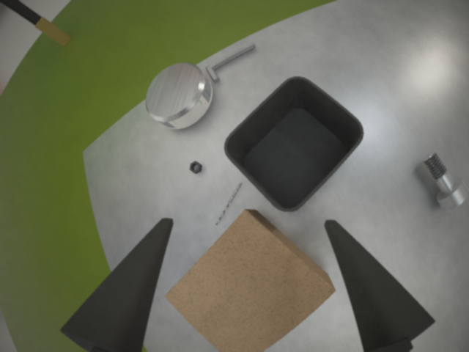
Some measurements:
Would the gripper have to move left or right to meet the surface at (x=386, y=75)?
For the surface at (x=386, y=75), it's right.
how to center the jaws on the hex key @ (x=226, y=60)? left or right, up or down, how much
Jog 2 centimeters to the left and 9 centimeters up.
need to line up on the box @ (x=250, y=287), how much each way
You'd go 0 centimeters to the right and 8 centimeters down.
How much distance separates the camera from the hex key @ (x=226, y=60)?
About 27 centimeters.
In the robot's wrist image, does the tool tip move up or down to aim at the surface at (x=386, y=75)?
Shift up, then it points at the surface at (x=386, y=75).
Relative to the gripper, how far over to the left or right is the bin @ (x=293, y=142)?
It's 5 centimeters to the right.
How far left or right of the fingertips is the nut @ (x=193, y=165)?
6 centimeters to the left.
